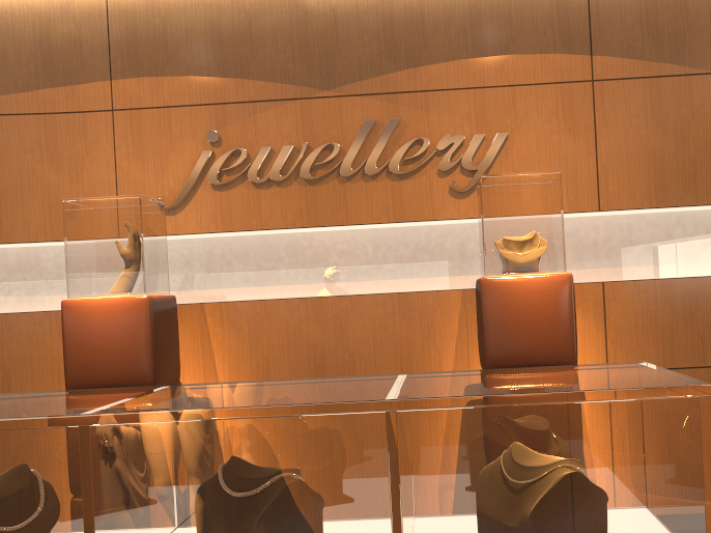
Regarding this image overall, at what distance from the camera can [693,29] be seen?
204 inches

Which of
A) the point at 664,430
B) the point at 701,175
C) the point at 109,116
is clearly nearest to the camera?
the point at 664,430

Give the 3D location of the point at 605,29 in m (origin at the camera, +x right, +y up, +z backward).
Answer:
(1.43, 1.35, -5.22)

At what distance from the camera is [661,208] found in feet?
17.0

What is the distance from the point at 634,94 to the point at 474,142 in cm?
95

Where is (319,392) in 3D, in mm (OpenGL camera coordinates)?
(-78, -278, -2023)

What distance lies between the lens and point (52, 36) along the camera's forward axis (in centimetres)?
552

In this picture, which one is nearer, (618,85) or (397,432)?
(397,432)

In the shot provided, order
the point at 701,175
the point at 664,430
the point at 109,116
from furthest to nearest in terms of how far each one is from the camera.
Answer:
the point at 109,116 → the point at 701,175 → the point at 664,430

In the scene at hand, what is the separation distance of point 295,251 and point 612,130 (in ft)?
6.37

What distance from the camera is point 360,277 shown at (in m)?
5.32

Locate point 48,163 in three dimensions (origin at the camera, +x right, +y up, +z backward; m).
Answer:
(-1.79, 0.60, -5.49)

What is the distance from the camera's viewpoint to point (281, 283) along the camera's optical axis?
5.37 meters

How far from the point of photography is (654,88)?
5190mm

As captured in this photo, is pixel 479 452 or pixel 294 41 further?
pixel 294 41

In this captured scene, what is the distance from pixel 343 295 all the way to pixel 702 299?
2.05 m

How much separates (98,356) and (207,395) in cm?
268

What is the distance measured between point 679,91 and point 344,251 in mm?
2115

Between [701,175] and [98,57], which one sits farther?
[98,57]

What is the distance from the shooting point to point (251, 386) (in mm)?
2276

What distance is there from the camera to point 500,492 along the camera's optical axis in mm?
1776

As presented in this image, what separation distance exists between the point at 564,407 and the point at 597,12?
13.1 ft

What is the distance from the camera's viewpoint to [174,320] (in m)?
4.95
